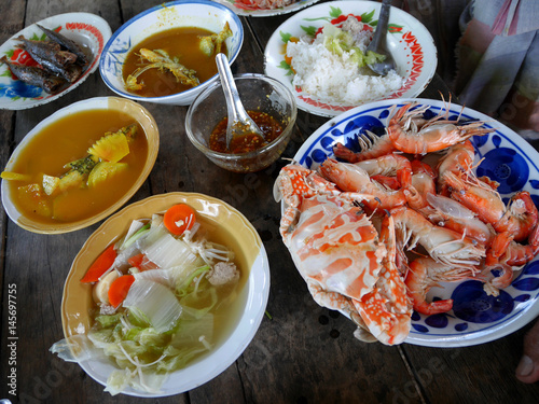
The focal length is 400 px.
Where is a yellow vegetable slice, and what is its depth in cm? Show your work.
Location: (111, 148)
Edges: (88, 152), (128, 144)
Apparent span = √((128 − 88)² + (152 − 144)²) = 41 px
True span ≈ 4.5 cm
Depth = focal length × true span ÷ apparent span = 400 × 4.5 ÷ 41 = 43.9 cm
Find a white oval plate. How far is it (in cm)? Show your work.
Location: (249, 291)
Edges: (61, 315), (268, 263)
Apparent span = √((268 − 61)² + (315 − 263)²) = 213 px
True span ≈ 19.4 cm
Depth = focal length × true span ÷ apparent span = 400 × 19.4 ÷ 213 = 36.4 cm
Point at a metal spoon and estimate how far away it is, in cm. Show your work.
Location: (234, 105)
Edges: (219, 54), (243, 134)
Apparent span = √((243 − 219)² + (134 − 54)²) = 84 px
True span ≈ 8.8 cm
Depth = focal length × true span ÷ apparent span = 400 × 8.8 ÷ 84 = 41.9 cm
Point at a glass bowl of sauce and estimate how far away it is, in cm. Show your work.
Location: (259, 108)
Edges: (190, 139), (296, 108)
Apparent span = √((296 − 190)² + (139 − 108)²) = 110 px
True span ≈ 12.3 cm
Depth = focal length × true span ÷ apparent span = 400 × 12.3 ÷ 110 = 44.7 cm
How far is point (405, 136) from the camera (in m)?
0.378
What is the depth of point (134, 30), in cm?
54.5
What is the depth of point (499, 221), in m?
0.347
